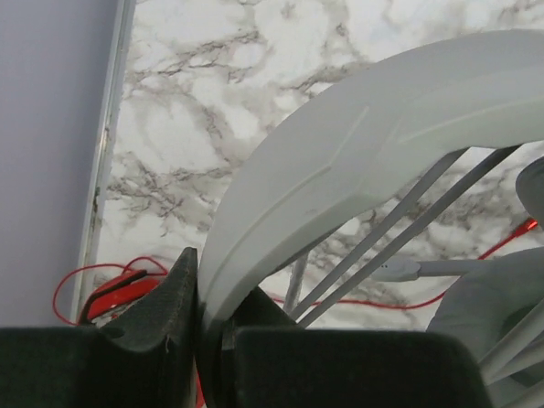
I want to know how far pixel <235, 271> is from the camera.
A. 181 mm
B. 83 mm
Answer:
B. 83 mm
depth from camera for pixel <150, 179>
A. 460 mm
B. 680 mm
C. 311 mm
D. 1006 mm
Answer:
A. 460 mm
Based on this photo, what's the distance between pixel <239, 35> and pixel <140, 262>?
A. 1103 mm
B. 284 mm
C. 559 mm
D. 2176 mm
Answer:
B. 284 mm
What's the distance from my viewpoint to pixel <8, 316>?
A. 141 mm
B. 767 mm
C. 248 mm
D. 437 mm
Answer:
D. 437 mm
